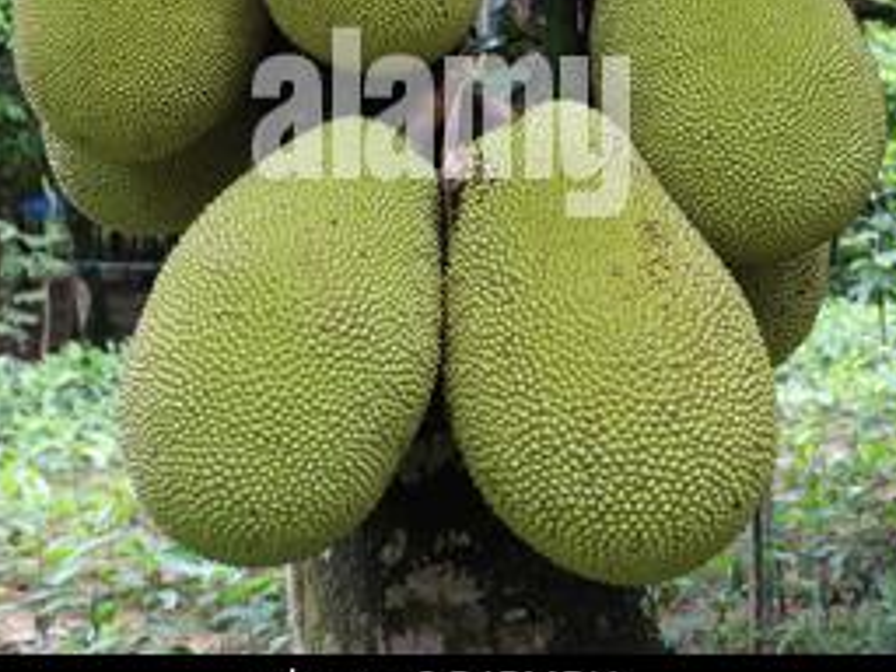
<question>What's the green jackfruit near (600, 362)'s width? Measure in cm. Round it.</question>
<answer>approximately 26 centimetres</answer>
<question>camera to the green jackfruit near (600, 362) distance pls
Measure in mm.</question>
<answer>approximately 1859 millimetres</answer>
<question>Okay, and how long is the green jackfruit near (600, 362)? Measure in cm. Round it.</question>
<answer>approximately 39 centimetres</answer>
